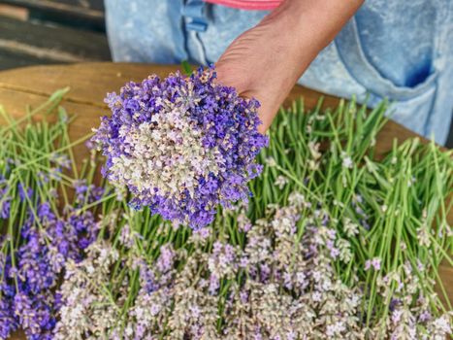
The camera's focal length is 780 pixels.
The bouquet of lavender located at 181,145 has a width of 0.130 metres.
